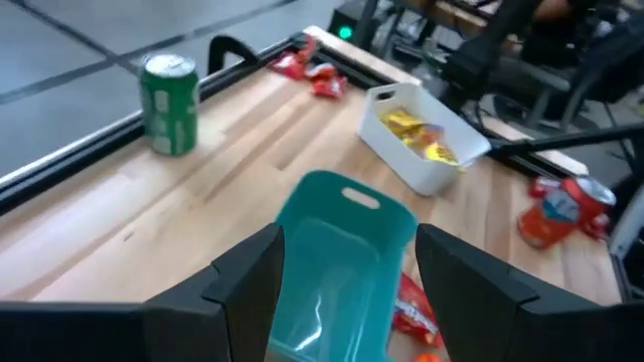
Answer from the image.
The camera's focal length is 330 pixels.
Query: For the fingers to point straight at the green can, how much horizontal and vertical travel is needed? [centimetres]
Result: Left by 18.2 cm / up by 4.1 cm
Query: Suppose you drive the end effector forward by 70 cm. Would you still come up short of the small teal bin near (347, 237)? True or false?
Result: False
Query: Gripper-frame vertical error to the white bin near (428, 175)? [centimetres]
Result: Down by 10.2 cm
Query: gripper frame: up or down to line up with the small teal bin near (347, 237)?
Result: Down
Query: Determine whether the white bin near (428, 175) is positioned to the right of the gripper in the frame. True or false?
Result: True
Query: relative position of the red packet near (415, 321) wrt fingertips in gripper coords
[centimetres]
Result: Right by 9.0 cm / down by 21.1 cm / forward by 19.0 cm
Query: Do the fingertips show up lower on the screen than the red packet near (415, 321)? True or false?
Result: False
